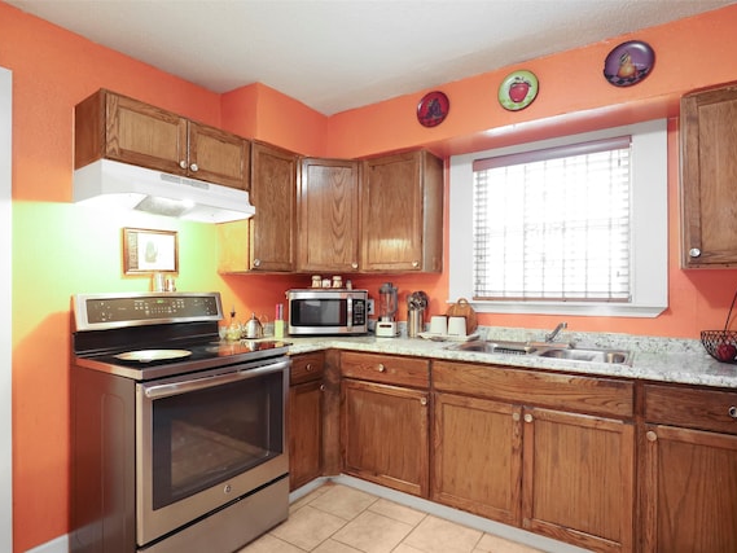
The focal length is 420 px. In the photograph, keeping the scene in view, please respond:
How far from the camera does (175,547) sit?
1766mm

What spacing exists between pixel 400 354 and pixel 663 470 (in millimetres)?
1290

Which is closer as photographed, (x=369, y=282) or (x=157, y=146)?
(x=157, y=146)

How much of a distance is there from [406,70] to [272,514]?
2.57 m

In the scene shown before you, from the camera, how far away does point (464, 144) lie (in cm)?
270

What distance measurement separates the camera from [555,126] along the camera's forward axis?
237 cm

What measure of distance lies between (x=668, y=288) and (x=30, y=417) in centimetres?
318

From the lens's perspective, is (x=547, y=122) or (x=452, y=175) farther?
(x=452, y=175)

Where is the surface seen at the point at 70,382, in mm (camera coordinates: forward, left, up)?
(2054, 1415, -505)

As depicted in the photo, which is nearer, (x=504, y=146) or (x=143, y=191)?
(x=143, y=191)

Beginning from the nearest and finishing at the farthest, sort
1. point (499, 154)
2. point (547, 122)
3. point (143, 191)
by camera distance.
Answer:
point (143, 191) → point (547, 122) → point (499, 154)

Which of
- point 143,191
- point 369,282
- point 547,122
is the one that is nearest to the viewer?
point 143,191

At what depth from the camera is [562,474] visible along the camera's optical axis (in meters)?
1.94

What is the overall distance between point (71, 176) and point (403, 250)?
72.8 inches

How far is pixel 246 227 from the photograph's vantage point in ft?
8.64

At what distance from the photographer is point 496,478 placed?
212cm

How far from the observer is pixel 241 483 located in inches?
80.2

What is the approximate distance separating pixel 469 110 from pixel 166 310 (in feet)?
6.83

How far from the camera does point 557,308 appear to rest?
8.25ft

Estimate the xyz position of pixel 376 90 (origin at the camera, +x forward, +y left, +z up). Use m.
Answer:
(2.78, -0.05, 1.22)

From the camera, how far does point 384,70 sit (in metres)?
2.52

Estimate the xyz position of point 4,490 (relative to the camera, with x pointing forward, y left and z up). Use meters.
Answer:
(1.85, 1.55, -0.91)

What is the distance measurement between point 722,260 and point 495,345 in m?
1.20
